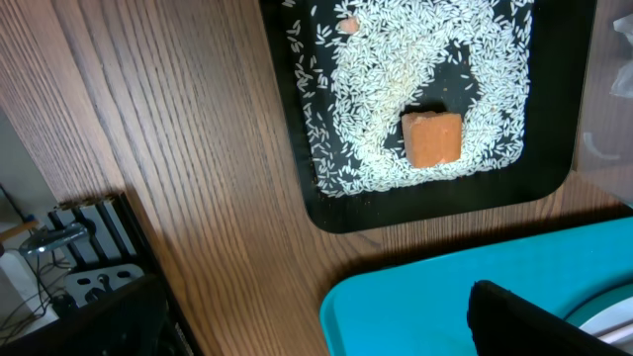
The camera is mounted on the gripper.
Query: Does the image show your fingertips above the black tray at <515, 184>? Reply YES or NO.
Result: NO.
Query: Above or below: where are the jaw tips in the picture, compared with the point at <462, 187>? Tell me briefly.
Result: In the picture, the jaw tips are below the point at <462, 187>.
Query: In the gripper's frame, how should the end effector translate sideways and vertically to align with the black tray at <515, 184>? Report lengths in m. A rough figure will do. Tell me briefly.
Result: The gripper should go 0.16m right and 0.05m down.
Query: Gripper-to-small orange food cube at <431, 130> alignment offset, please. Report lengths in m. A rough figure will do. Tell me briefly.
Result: The offset is 0.08m right and 0.01m up.
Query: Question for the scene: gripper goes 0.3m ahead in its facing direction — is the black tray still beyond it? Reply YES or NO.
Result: NO.
